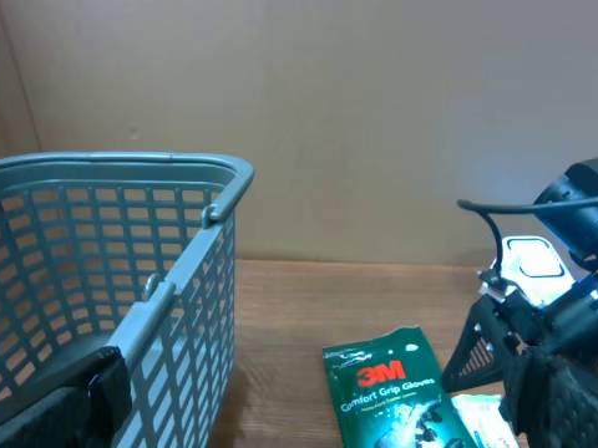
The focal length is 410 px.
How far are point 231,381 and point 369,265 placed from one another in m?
0.348

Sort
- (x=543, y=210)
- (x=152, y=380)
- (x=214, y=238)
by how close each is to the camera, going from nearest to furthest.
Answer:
(x=152, y=380), (x=214, y=238), (x=543, y=210)

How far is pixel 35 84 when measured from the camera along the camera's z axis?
2.340 feet

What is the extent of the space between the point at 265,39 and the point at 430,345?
524 mm

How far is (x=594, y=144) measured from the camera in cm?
63.1

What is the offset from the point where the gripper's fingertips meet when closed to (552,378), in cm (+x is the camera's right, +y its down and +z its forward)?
(4.7, -0.2, -1.6)

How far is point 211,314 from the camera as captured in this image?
1.161ft

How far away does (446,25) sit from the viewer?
589 mm

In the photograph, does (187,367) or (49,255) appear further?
(49,255)

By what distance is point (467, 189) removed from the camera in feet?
2.272

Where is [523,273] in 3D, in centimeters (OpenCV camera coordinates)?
(35.2, 7.7, 61.0)

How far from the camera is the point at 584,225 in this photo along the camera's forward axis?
297 millimetres

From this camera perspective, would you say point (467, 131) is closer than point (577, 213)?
No

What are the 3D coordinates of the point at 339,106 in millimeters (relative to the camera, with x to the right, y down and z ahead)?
(67, -193, 661)

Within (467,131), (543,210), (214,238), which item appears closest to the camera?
(214,238)

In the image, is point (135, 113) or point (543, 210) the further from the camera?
point (135, 113)

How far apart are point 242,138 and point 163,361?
0.510m

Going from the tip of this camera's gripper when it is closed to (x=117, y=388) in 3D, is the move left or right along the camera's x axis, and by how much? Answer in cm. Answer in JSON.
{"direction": "left", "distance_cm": 4.6}

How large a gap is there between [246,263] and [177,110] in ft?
0.993

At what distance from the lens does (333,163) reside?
2.312ft

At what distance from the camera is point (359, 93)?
64.8 centimetres

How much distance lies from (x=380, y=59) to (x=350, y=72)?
0.165ft

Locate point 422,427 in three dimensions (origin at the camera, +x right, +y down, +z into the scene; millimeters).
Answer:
(128, 210, 406)

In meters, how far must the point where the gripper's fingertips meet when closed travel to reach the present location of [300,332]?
0.526

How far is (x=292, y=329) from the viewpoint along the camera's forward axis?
0.611m

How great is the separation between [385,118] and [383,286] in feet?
0.943

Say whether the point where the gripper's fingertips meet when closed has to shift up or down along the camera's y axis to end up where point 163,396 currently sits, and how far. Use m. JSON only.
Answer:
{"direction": "down", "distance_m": 0.076}
